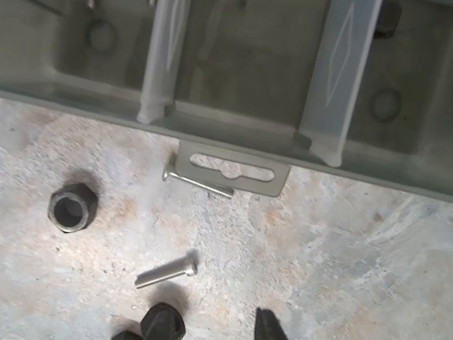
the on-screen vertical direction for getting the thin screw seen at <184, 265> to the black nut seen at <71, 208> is up
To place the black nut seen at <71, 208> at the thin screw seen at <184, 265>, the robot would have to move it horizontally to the right in the image.
